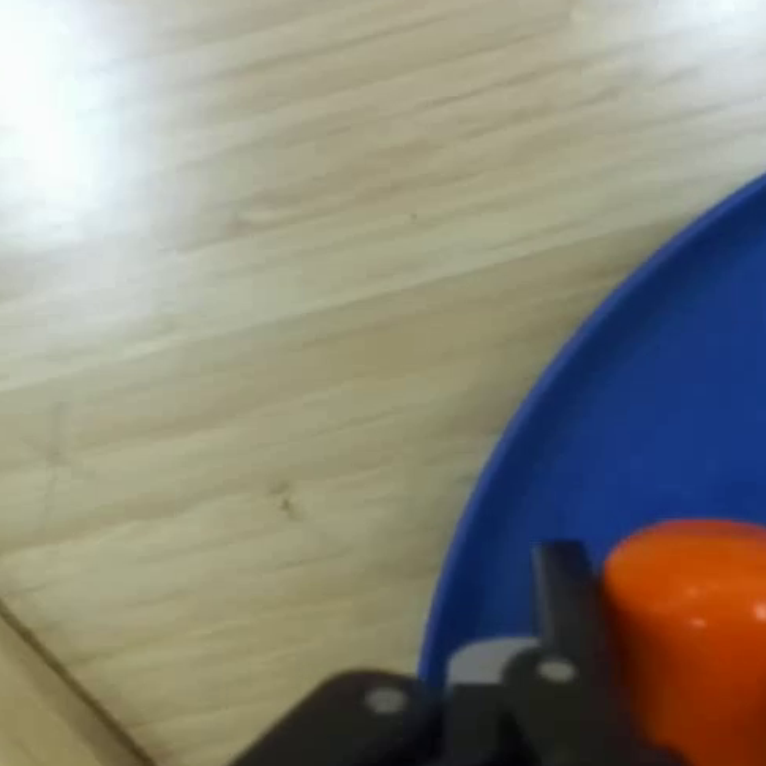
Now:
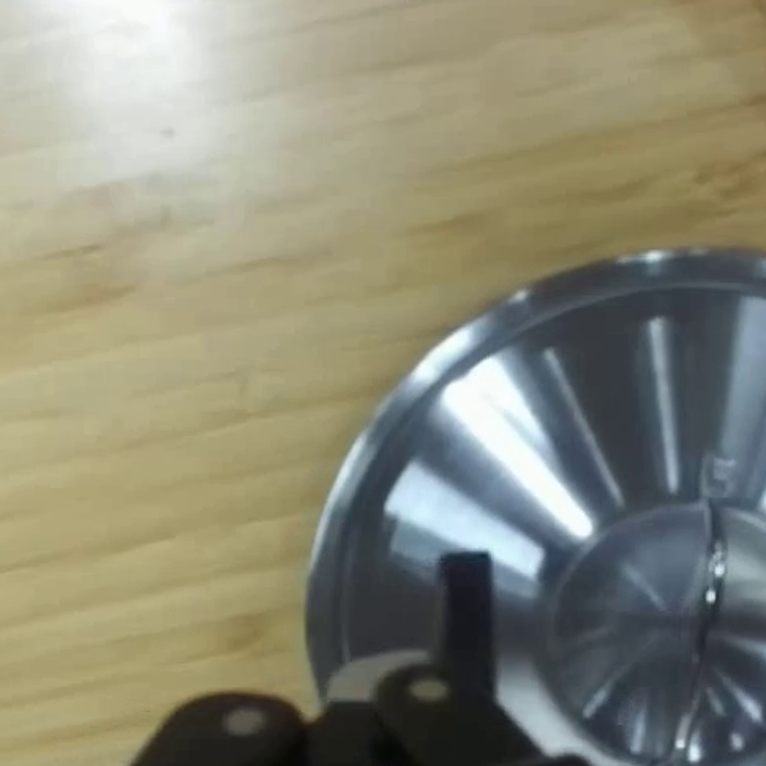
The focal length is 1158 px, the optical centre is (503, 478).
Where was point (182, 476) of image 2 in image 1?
out of view
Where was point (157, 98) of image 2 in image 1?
out of view
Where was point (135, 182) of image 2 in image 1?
out of view
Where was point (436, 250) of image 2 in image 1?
out of view
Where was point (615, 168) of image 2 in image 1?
out of view
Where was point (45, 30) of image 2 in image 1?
out of view
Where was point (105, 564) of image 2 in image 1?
out of view
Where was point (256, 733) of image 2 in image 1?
on the gripper
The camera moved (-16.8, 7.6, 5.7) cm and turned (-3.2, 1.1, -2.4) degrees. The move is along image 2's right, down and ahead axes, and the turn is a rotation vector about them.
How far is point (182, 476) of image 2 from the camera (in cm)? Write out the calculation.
In image 1: out of view, so can't triangulate
Depth by eye ~ 18.4 cm
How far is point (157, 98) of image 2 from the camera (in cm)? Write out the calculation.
In image 1: out of view, so can't triangulate
Depth by eye ~ 16.9 cm
